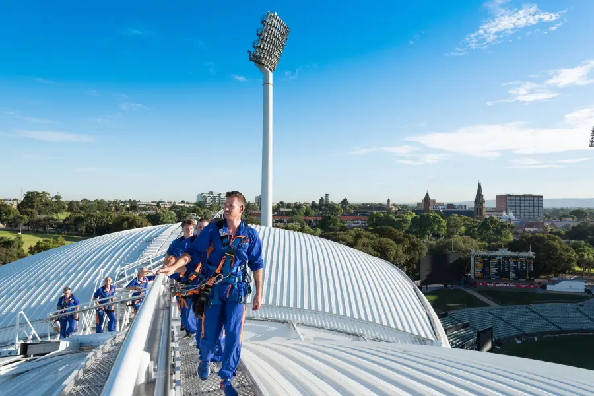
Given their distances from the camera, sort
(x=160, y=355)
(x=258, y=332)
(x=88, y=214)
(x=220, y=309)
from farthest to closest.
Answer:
(x=88, y=214) → (x=258, y=332) → (x=220, y=309) → (x=160, y=355)

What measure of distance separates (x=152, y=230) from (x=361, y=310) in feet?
37.9

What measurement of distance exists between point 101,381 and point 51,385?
2.64ft

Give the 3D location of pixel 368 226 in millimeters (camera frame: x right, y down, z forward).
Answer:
(15803, 6336, 75188)

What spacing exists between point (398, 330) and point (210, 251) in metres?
11.3

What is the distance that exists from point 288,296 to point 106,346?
8.71 meters

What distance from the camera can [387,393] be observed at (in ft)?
11.6

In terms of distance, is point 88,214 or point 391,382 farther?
point 88,214

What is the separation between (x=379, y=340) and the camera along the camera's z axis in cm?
1182

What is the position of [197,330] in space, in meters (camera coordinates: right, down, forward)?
(-1.12, 1.50, 3.86)

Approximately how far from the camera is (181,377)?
355cm

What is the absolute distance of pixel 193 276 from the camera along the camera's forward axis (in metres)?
3.77

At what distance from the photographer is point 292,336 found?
10594mm

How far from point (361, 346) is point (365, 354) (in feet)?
3.53

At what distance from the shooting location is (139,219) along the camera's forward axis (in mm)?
61875

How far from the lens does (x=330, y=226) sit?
7269cm

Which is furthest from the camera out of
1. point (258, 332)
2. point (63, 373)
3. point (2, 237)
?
point (2, 237)

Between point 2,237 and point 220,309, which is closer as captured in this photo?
point 220,309

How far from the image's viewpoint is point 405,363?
15.7 ft

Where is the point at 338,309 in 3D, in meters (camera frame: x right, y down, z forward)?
(1.60, 4.24, 13.00)

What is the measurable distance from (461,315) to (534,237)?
24.8 m

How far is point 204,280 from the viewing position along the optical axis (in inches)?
138

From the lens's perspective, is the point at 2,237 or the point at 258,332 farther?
the point at 2,237
